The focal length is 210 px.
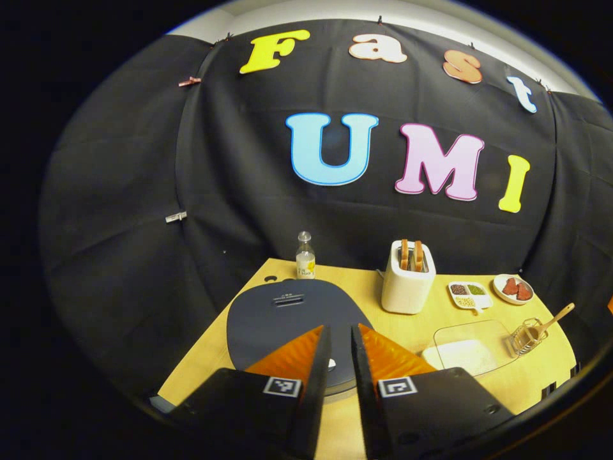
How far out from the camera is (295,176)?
76.0 cm

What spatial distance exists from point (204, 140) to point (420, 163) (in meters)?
0.91

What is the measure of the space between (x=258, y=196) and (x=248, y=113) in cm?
40.9

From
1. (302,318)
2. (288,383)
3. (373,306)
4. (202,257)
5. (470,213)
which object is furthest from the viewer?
(202,257)

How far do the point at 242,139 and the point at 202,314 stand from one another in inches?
38.49

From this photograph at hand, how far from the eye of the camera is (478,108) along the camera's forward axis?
0.44 metres

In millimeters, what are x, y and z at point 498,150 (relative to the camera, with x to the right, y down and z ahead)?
(760, -387, 487)

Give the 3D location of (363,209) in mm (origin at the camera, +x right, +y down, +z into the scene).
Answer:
(212, -89, 736)

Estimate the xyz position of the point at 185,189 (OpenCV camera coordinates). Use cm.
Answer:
(-56.3, -20.8, 80.3)

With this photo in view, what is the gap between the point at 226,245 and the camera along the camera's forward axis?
2.930 feet

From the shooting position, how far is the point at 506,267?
25.28 inches

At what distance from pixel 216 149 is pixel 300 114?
0.39 meters

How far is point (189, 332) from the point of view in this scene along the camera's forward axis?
807 millimetres

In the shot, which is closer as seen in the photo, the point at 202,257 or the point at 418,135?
the point at 418,135

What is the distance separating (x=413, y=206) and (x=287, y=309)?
2.037 ft

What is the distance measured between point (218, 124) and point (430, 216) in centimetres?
97.6

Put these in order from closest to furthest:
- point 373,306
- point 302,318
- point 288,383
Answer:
1. point 288,383
2. point 302,318
3. point 373,306

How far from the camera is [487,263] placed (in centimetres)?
66.6

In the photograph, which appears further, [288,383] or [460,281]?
[460,281]

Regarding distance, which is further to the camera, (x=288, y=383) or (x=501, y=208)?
(x=501, y=208)

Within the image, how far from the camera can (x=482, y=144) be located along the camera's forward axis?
50.8 cm

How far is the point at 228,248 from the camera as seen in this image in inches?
35.43

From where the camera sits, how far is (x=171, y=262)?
2.535 ft
